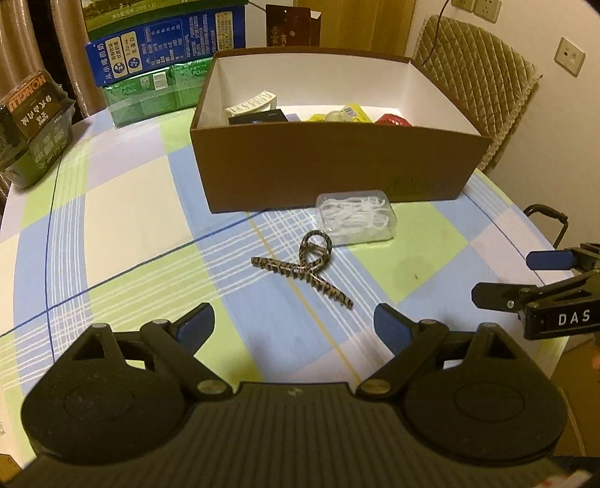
What distance is pixel 493,239 from the camera at? Depth: 32.3 cm.
hey which is further back, pixel 224,192 or pixel 328,100 Pixel 328,100, I'd say.
Find the depth of pixel 144,64. It's 36.2 cm away.
